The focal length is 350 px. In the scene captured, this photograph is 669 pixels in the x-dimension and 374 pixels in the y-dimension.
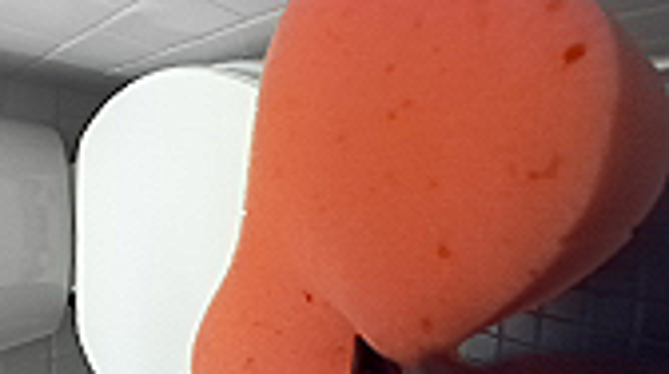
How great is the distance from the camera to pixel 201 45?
42.5 centimetres

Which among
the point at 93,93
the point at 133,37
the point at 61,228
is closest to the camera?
the point at 133,37

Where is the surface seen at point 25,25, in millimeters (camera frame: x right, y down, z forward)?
(-328, -181, 378)

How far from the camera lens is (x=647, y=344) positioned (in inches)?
17.92

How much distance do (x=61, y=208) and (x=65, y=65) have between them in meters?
0.22

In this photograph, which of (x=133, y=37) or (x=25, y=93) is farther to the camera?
(x=25, y=93)

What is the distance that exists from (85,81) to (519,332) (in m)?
0.84

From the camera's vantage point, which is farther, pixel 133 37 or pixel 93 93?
pixel 93 93

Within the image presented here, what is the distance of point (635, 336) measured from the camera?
458 mm

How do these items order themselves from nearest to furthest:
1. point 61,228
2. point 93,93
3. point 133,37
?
point 133,37
point 61,228
point 93,93

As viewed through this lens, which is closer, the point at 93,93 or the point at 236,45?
the point at 236,45

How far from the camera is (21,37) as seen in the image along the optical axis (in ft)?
1.36

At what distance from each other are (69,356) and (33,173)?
17.01 inches

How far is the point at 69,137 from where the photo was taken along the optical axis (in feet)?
2.17

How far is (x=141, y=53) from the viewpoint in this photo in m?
0.46

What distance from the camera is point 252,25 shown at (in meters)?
0.36

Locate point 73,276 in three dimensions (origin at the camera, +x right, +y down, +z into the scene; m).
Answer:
(-0.400, 0.138, 0.549)

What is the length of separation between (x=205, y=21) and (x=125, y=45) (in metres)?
0.14

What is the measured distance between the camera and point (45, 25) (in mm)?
376

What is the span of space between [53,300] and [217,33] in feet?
1.57

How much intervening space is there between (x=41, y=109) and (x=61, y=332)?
0.44 metres

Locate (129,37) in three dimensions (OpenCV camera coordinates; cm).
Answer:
(-22.7, -17.8, 40.2)

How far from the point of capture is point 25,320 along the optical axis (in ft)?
1.67
